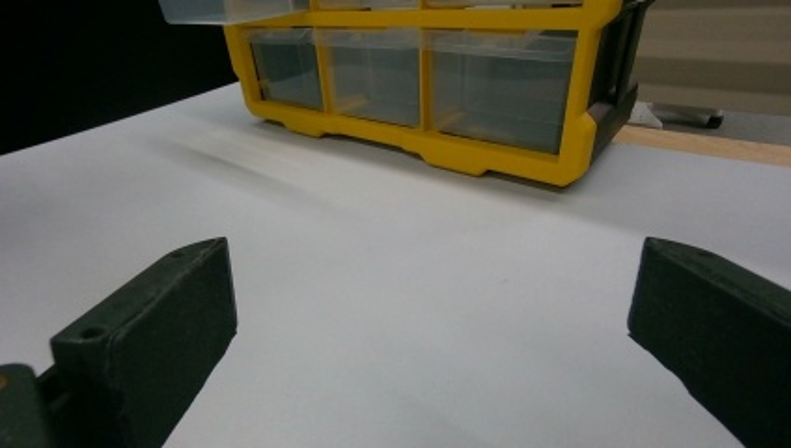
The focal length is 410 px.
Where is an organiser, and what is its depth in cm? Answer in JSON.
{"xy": [489, 86], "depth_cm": 30.3}
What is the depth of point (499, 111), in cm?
30.7
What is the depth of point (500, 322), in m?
0.203
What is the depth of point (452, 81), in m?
0.319
